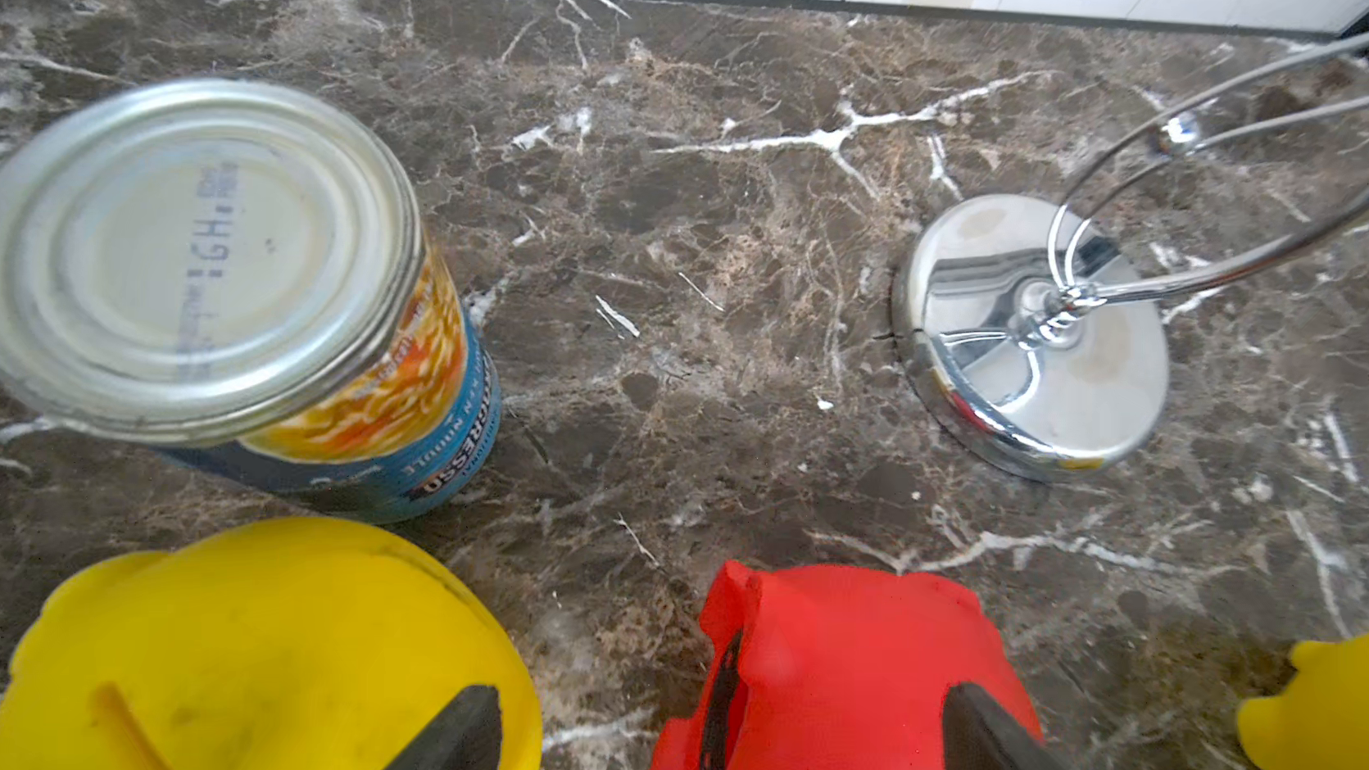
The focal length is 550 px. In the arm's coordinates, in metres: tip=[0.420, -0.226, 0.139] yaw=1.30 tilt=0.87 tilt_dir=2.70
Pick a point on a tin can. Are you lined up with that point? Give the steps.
Tin can: pixel (209, 294)
Going straight down, the gripper lands at: (655, 676)
Gap right in the image: about -0.107 m
Gap up in the image: about 0.076 m
Image right, in the arm's axes = (cos(yaw), sin(yaw)) = (cos(1.30), sin(1.30)) = (0.267, 0.964)
Image up, in the arm's axes = (-sin(yaw), cos(yaw)) = (-0.964, 0.267)
Move = gap right * image right + gap up * image up = -0.107 * (0.267, 0.964) + 0.076 * (-0.964, 0.267) = (-0.102, -0.083) m
Target = tip + move = (0.420, -0.226) + (-0.102, -0.083) = (0.318, -0.309) m
Length of the move = sqrt((-0.102)^2 + (-0.083)^2) = 0.132 m
Lined up (within 0.02 m)? 0.132 >= 0.02, so no
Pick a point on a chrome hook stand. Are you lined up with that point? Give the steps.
Chrome hook stand: pixel (1028, 321)
Going straight down, the gripper lands at: (655, 676)
Gap right in the image: about 0.176 m
Gap up in the image: about 0.146 m
Image right, in the arm's axes = (cos(yaw), sin(yaw)) = (cos(1.30), sin(1.30)) = (0.267, 0.964)
Image up, in the arm's axes = (-sin(yaw), cos(yaw)) = (-0.964, 0.267)
Move = gap right * image right + gap up * image up = 0.176 * (0.267, 0.964) + 0.146 * (-0.964, 0.267) = (-0.094, 0.209) m
Target = tip + move = (0.420, -0.226) + (-0.094, 0.209) = (0.326, -0.017) m
Length of the move = sqrt((-0.094)^2 + 0.209^2) = 0.229 m
Lined up (within 0.02 m)? 0.229 >= 0.02, so no
